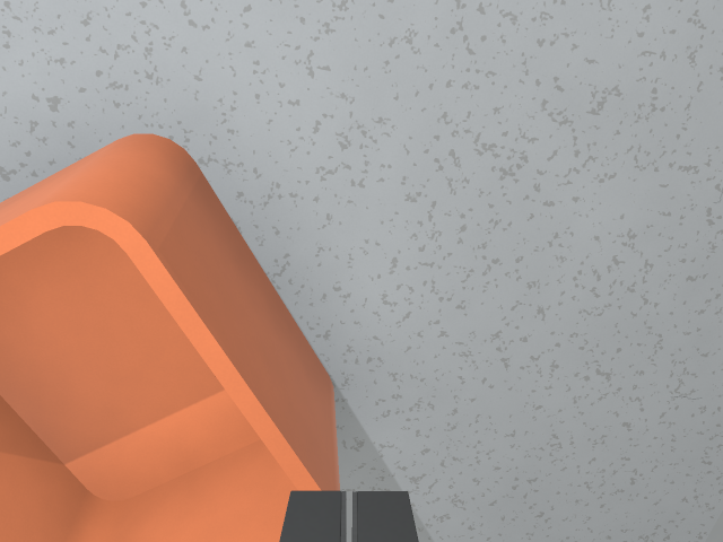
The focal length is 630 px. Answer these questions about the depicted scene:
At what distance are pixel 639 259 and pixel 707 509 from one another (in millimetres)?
163

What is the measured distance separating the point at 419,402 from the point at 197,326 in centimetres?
14.6

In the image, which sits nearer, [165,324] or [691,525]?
[165,324]

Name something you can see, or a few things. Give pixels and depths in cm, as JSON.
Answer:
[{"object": "bin", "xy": [96, 369], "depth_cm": 27.2}]

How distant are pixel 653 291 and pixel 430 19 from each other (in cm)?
15.5

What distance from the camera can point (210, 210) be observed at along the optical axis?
0.759ft

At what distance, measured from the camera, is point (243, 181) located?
246 mm

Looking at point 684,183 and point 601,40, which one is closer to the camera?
point 601,40

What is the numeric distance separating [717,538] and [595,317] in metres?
1.725

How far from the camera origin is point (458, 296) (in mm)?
274

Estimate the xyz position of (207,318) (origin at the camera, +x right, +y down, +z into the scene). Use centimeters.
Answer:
(-4.5, 1.4, 18.2)

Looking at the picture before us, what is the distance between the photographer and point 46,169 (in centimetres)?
23.8

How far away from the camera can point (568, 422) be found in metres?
0.308

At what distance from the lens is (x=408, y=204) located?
255mm

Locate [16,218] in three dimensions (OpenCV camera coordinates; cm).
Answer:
(-8.9, -1.4, 16.2)

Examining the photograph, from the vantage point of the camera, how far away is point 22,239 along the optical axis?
0.165m

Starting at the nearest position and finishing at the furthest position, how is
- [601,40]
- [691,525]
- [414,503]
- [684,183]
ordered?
[601,40], [684,183], [414,503], [691,525]

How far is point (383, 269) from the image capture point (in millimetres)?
266
